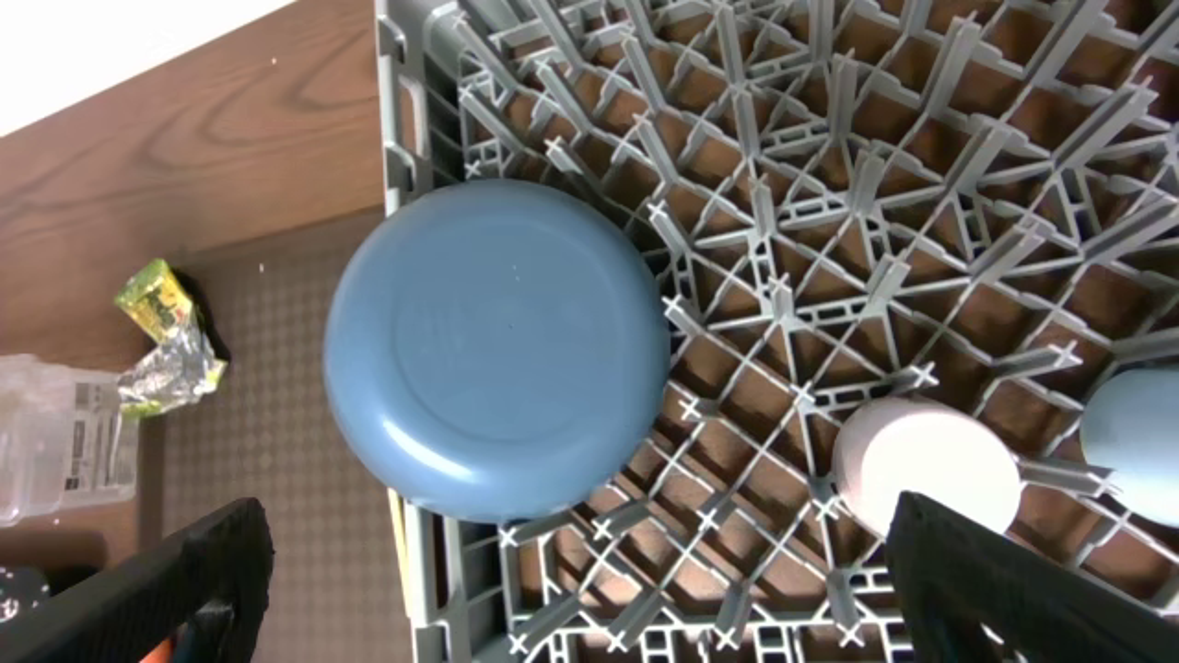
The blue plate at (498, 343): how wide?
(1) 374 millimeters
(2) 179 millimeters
(2)
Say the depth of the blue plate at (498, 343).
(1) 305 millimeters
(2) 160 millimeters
(1)
